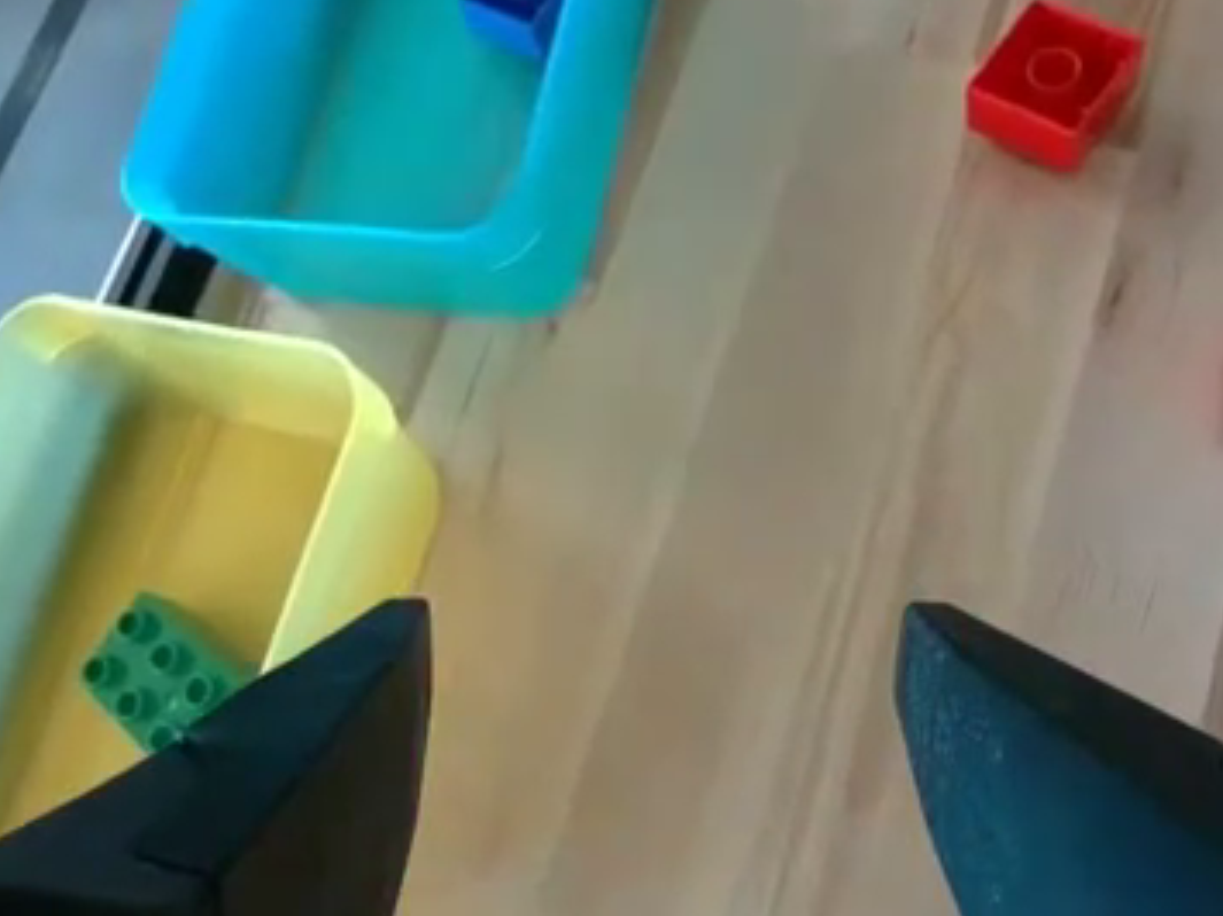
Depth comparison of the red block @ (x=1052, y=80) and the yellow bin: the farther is the yellow bin.
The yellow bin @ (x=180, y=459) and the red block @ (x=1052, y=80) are 277 mm apart.
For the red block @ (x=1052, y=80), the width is 34 mm.
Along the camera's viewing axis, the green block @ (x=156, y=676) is 313 mm out.
